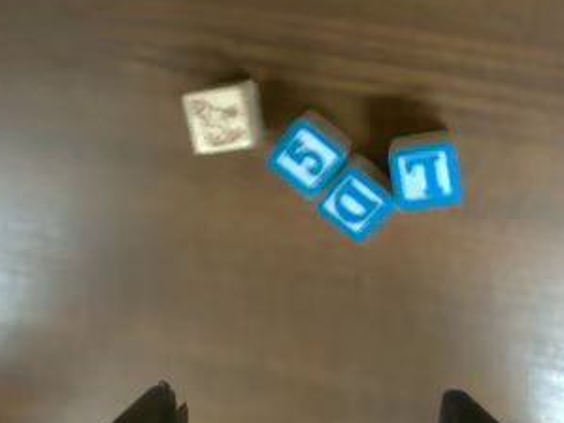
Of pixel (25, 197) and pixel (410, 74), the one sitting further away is pixel (25, 197).
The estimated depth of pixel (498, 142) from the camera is 30 cm.
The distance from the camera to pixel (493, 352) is 34 cm.
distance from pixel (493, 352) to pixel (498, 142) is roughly 12 cm
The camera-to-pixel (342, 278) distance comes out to 34 cm.
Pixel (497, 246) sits 32 cm from the camera.
